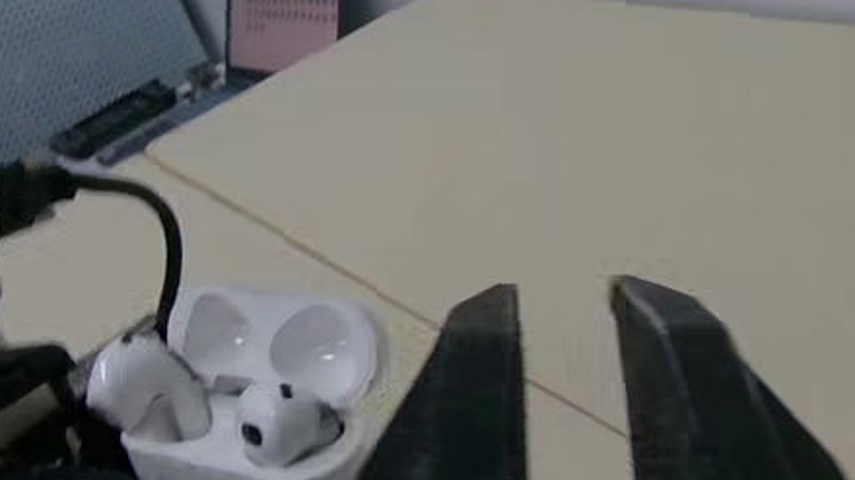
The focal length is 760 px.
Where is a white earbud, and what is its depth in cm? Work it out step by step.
Position in the image: (140, 387)
Endpoints: (100, 356), (205, 432)
Span in the image = √((205 − 100)² + (432 − 356)²) = 130 px
Real span ≈ 2.6 cm
Depth = focal length × real span / span in the image = 760 × 2.6 / 130 = 15.2 cm
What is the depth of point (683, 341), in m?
0.076
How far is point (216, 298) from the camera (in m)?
0.158
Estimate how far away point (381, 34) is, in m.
0.812
